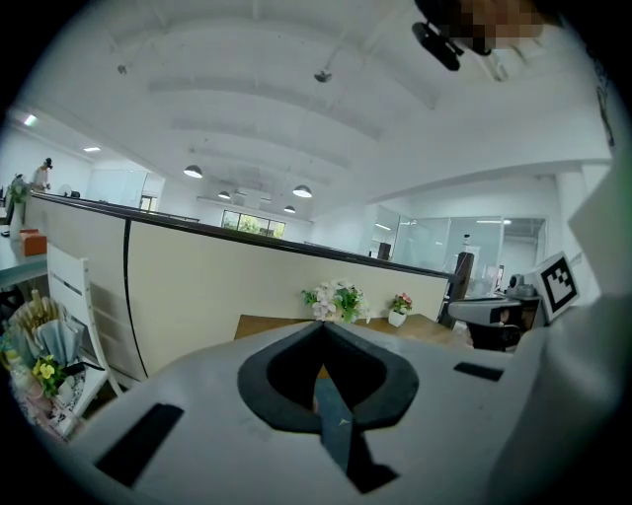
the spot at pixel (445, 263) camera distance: 2.94 m
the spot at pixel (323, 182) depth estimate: 4.71 m
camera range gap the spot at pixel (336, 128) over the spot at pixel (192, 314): 2.35 m
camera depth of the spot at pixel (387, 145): 2.64 m
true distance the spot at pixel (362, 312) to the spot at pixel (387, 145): 3.55 m
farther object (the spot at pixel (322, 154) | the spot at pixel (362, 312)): The spot at pixel (322, 154)
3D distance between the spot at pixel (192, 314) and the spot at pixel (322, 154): 4.35 m
